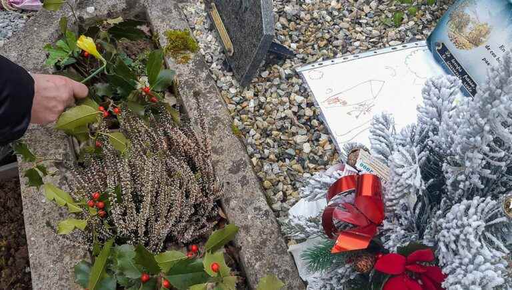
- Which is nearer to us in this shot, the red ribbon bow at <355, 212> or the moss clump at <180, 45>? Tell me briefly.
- The red ribbon bow is the nearer one.
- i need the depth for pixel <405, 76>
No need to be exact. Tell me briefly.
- That's 45 inches.
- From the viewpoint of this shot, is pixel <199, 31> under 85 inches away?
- yep
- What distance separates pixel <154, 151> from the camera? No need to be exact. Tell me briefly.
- It's about 38 inches away.
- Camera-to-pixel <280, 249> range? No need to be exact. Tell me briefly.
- It's about 36 inches away.
